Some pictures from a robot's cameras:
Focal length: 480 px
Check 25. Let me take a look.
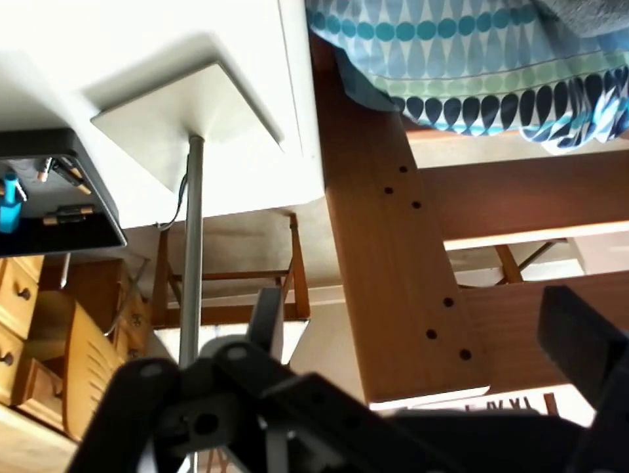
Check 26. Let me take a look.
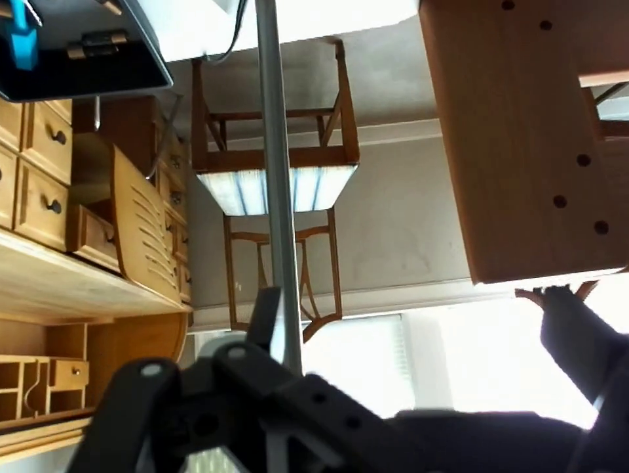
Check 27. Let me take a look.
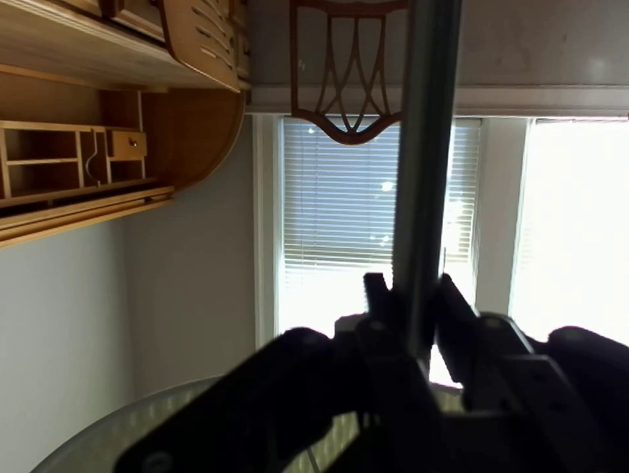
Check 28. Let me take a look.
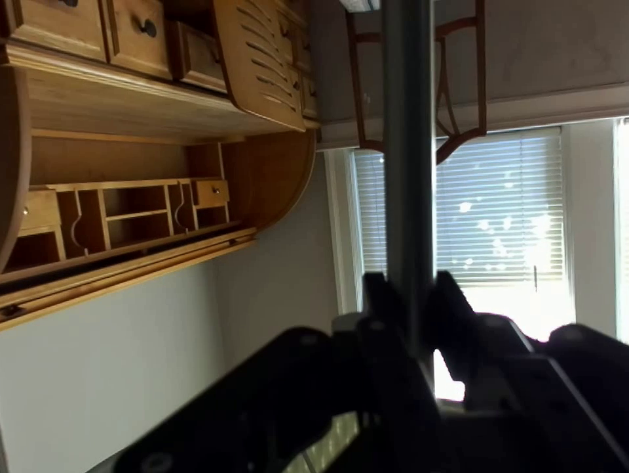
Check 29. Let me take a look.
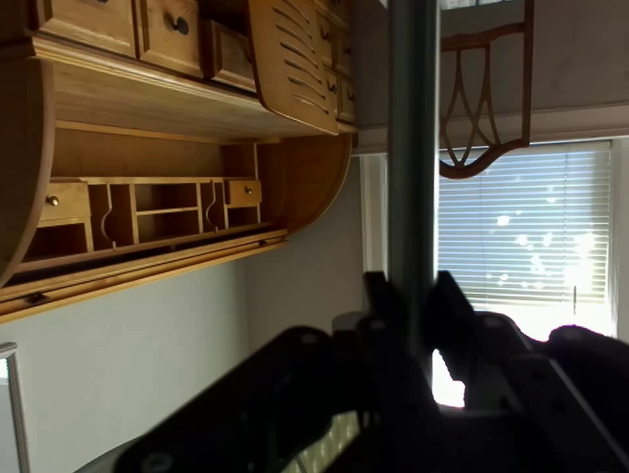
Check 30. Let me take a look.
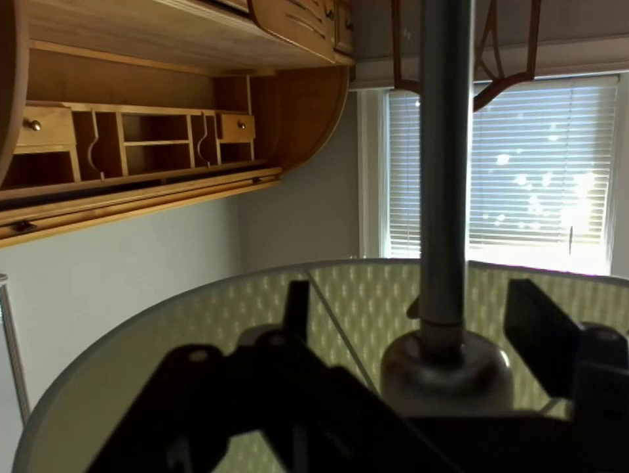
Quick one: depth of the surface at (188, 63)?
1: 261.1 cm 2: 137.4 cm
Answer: 2
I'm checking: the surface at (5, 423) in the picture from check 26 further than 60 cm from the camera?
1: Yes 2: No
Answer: 1
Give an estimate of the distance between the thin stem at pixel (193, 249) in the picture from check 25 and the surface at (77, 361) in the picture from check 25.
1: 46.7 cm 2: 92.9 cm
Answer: 2
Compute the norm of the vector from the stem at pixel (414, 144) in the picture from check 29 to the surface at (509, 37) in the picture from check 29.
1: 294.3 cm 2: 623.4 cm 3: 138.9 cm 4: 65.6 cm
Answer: 3
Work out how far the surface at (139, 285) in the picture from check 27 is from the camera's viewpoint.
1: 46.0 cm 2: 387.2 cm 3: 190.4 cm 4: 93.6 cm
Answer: 3
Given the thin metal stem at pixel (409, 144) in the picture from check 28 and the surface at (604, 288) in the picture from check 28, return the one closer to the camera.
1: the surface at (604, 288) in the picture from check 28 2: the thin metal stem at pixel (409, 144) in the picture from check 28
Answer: 2
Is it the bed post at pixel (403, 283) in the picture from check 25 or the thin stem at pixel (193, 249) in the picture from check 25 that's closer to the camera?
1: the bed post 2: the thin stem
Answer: 2
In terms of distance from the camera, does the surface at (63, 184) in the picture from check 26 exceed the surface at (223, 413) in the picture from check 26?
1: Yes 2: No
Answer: 1
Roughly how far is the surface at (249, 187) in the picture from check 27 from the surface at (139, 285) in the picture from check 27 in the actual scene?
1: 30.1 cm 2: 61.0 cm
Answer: 2
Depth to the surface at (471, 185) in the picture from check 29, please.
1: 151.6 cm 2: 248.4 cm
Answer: 1
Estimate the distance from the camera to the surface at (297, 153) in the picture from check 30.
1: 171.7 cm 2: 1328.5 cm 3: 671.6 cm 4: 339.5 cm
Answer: 1
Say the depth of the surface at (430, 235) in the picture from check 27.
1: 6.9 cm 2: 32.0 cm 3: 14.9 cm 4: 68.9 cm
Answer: 3
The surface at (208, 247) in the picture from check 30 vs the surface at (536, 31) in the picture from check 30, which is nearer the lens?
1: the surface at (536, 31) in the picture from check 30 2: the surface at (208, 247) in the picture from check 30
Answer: 1
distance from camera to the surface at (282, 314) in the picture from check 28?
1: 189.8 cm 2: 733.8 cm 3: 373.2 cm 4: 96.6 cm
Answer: 1
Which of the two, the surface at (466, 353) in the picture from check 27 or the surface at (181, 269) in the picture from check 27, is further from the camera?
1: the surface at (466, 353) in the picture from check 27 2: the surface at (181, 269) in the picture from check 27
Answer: 2
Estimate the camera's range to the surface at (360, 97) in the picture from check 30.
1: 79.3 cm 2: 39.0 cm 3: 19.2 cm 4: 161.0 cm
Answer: 4
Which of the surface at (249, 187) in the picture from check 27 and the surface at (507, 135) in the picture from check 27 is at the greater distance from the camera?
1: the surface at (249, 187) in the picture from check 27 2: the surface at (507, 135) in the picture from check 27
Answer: 1
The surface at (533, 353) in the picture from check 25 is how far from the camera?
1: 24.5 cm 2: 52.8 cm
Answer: 2
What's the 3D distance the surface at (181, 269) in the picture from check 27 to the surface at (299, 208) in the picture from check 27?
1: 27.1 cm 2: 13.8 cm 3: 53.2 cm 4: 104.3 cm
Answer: 3
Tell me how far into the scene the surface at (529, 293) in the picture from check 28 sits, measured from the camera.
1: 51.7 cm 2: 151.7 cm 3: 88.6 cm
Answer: 2
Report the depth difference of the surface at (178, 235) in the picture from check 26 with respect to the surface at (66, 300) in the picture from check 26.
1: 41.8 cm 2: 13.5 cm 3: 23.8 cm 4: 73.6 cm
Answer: 1
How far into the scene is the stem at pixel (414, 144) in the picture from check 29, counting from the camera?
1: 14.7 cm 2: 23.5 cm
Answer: 1
